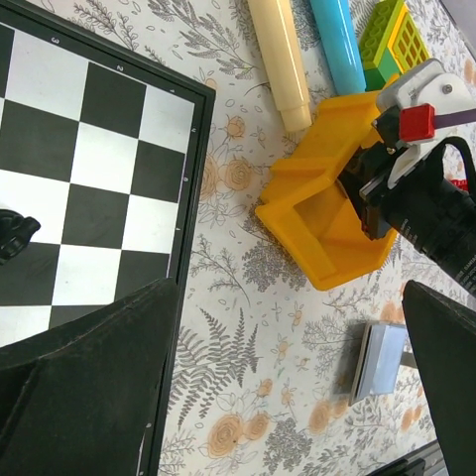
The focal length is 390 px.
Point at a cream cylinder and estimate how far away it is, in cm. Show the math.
Pixel: (272, 15)
Endpoints: (265, 67), (301, 58)
Size in pixels = sqrt((301 - 265)**2 + (67 - 58)**2) = 37 px
Actual size ~ 3.1 cm
Depth = focal length * actual size / size in pixels = 390 * 3.1 / 37 = 32.7 cm
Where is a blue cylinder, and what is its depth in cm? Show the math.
Pixel: (333, 19)
Endpoints: (323, 49), (356, 42)
Size in pixels = sqrt((356 - 323)**2 + (49 - 42)**2) = 34 px
Actual size ~ 3.2 cm
Depth = focal length * actual size / size in pixels = 390 * 3.2 / 34 = 36.7 cm
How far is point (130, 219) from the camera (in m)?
0.249
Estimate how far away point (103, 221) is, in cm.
23.7
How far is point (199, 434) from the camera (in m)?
0.337
